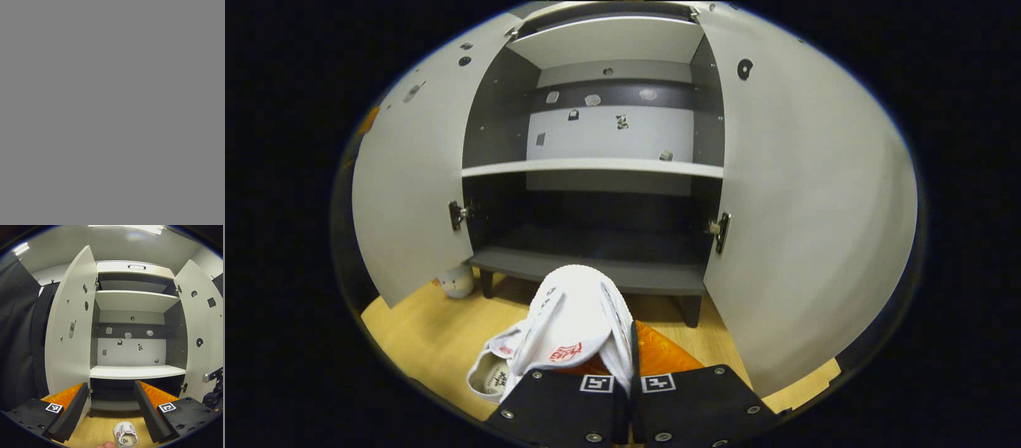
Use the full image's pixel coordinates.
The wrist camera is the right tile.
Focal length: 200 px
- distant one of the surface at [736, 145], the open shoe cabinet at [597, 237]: open shoe cabinet at [597, 237]
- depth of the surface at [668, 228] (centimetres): 55
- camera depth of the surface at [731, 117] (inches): 8
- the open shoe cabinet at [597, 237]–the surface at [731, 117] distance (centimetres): 40
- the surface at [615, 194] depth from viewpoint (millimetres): 531
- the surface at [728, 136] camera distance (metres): 0.23
